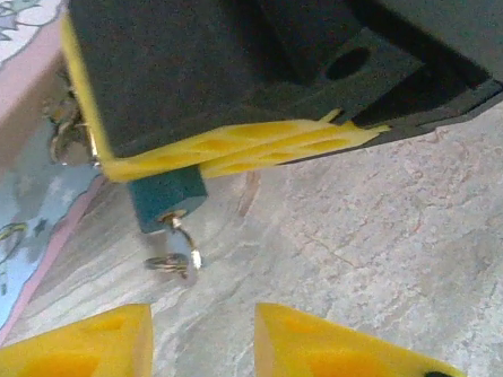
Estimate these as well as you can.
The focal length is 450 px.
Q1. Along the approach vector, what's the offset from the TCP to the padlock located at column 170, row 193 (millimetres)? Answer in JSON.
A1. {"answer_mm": 20}

